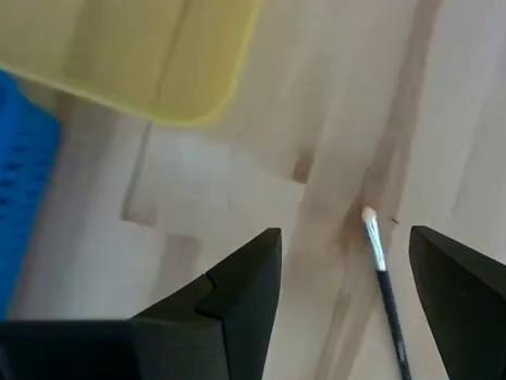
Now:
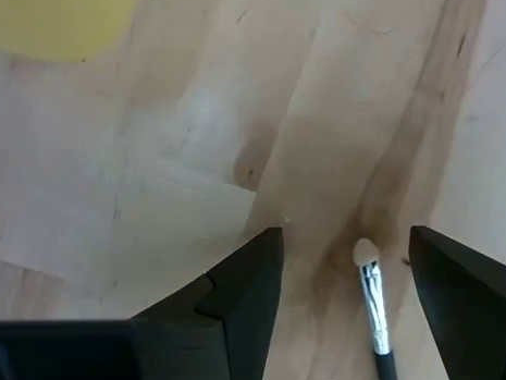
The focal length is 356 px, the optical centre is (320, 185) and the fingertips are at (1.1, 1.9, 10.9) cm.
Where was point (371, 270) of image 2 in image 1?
[372, 223]
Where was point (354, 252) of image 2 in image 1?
[362, 214]
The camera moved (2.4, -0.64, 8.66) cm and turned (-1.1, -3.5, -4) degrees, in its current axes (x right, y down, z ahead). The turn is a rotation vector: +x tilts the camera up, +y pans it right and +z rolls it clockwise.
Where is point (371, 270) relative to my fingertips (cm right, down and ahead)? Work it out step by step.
In image 1: (372, 223)
Lens distortion: small
Corrected for the turn = (372, 223) rotated by (1.1, 3.5, 4) degrees = (392, 221)
Parallax in y = 221 − 270 = -49 px
Pixels from centre = 221 − 185 = 36 px
Depth = (focal length × move down − pixels from centre × move ahead) / parallax = (356 × (-0.64) − 36 × 8.66) / (-49) = (-227.84 − 311.76) / (-49) = -539.6 / (-49) = 11.0 cm
Right of the camera = (x − centre x) × depth / focal length = (371 − 320) × 11.0 / 356 = 1.6 cm
Down from the camera = (y − centre y) × depth / focal length = (270 − 185) × 11.0 / 356 = 2.6 cm
Offset = (right, down, depth) − fingertips = (1.6, 2.6, 11.0) − (1.1, 1.9, 10.9) = (0.5, 0.7, 0.1) cm
If I closed now, would that point be between the fingertips? yes
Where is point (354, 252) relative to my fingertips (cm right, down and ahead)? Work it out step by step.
In image 1: (362, 214)
Lens distortion: small
Corrected for the turn = (362, 214) rotated by (1.1, 3.5, 4) degrees = (382, 211)
Parallax in y = 211 − 252 = -41 px
Pixels from centre = 211 − 185 = 26 px
Depth = (focal length × move down − pixels from centre × move ahead) / parallax = (356 × (-0.64) − 26 × 8.66) / (-41) = (-227.84 − 225.16) / (-41) = -453 / (-41) = 11.0 cm
Right of the camera = (x − centre x) × depth / focal length = (354 − 320) × 11.0 / 356 = 1.1 cm
Down from the camera = (y − centre y) × depth / focal length = (252 − 185) × 11.0 / 356 = 2.1 cm
Offset = (right, down, depth) − fingertips = (1.1, 2.1, 11.0) − (1.1, 1.9, 10.9) = (0.0, 0.2, 0.1) cm
If I closed now, would that point be between the fingertips? yes
